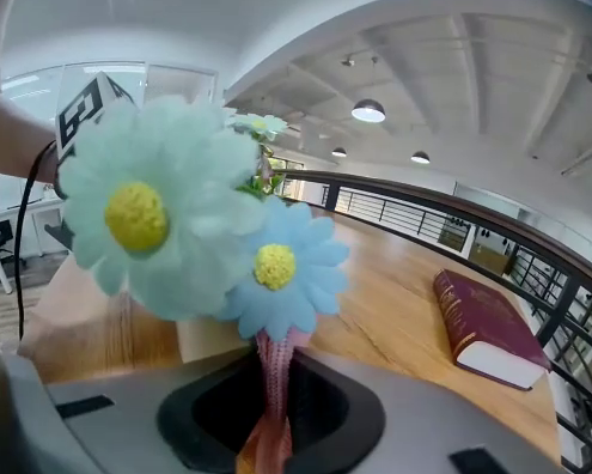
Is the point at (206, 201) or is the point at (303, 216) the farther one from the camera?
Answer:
the point at (303, 216)
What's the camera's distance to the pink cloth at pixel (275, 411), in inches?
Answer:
2.9 inches
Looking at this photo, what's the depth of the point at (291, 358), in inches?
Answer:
3.2 inches
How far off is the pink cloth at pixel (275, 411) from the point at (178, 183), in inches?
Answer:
4.9 inches
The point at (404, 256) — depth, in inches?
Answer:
19.2 inches
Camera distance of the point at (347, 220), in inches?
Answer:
32.9 inches
